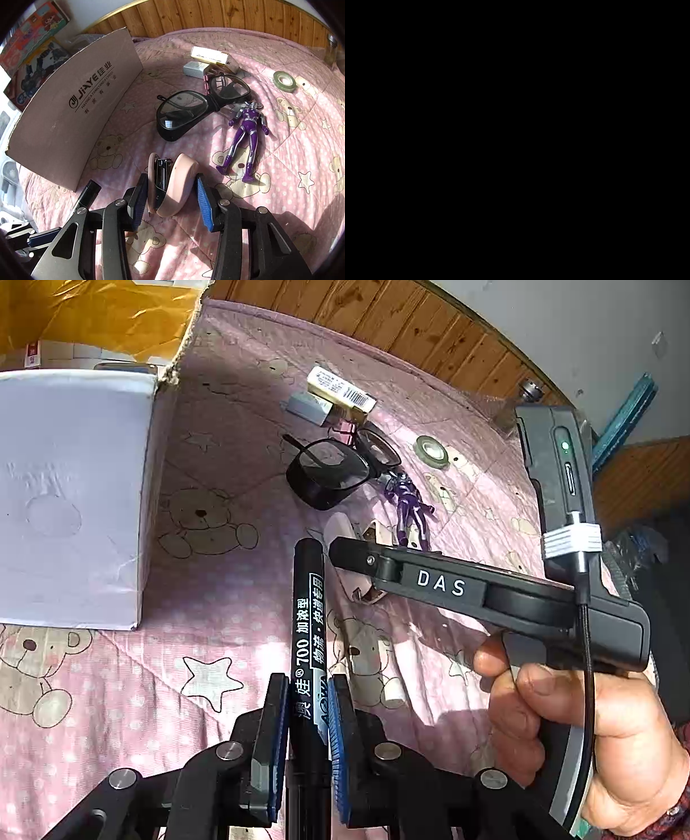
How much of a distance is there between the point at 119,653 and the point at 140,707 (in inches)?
1.08

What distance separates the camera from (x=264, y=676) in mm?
159

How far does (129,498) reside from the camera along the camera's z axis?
8.3 cm

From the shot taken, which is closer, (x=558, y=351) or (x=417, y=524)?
(x=417, y=524)

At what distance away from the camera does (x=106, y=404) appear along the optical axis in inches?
2.32

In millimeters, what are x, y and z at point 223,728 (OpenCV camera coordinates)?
(-53, 74, 134)

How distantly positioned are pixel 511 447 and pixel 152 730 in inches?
37.13

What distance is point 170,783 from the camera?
0.198 ft

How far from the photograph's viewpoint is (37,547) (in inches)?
3.21

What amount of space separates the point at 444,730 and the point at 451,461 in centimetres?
38.9

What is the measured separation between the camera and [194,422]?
0.256 metres

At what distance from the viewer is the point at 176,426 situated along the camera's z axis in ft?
0.794

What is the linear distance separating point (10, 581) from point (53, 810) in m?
0.094

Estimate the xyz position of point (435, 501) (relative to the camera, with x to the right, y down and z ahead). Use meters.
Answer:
(0.095, -0.062, 0.356)

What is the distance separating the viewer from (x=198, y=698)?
0.448 feet

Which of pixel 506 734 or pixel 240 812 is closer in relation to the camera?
pixel 240 812

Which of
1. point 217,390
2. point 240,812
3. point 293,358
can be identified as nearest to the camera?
point 240,812

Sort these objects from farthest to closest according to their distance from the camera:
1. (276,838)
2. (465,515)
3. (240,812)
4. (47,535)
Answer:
(465,515) > (276,838) > (47,535) > (240,812)

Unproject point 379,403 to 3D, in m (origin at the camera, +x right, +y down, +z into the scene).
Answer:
(0.055, -0.234, 0.481)

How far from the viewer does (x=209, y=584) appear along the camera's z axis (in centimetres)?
17.6

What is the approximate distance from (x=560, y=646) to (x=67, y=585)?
194 mm

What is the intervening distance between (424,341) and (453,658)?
736 mm
